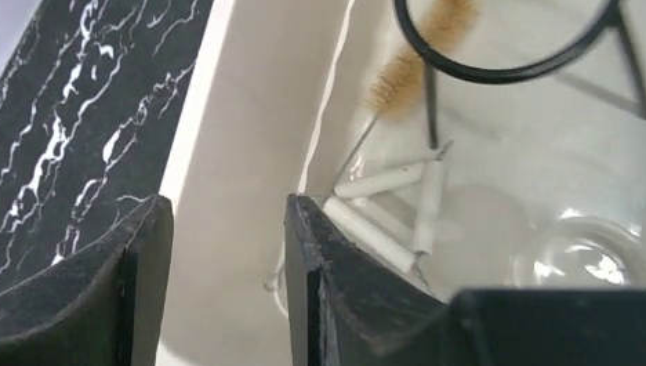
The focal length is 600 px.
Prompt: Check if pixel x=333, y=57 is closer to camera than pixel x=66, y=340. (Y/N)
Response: N

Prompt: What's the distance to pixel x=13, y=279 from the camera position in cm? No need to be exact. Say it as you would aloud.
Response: forty-six centimetres

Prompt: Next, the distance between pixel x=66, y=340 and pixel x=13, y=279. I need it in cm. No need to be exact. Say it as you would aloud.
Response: forty-five centimetres

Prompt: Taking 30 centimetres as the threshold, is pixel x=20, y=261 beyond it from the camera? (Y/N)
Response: Y

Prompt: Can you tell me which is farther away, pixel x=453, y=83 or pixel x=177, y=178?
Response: pixel x=453, y=83

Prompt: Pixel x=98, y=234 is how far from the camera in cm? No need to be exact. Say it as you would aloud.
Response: forty-four centimetres

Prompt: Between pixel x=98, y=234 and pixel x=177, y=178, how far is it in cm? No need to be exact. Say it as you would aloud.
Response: twenty-two centimetres

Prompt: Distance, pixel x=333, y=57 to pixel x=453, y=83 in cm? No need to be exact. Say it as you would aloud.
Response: seven centimetres

